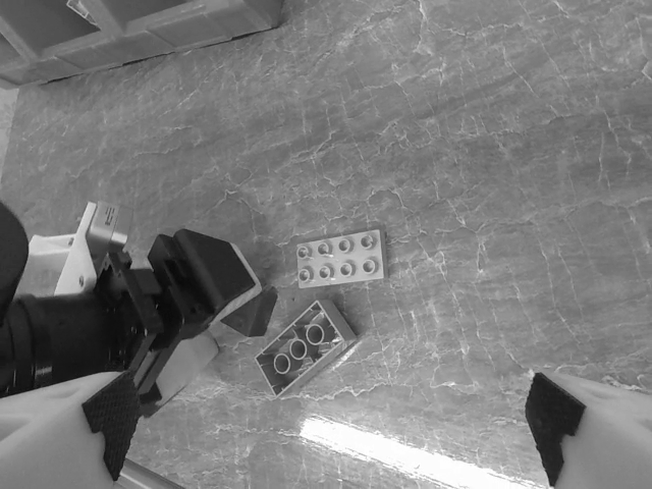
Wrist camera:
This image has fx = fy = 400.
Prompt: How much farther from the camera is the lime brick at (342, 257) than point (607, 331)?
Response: The lime brick at (342, 257) sits 6.9 centimetres further back.

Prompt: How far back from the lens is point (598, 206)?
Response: About 20.7 centimetres from the camera.

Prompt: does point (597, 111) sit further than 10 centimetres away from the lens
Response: Yes.

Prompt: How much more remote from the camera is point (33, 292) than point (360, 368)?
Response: 21.5 centimetres farther.

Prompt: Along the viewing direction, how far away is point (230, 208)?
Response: Around 33.4 centimetres.

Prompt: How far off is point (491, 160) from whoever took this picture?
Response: Its depth is about 23.7 centimetres.

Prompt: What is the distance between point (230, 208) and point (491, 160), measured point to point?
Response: Around 20.5 centimetres, point to point.

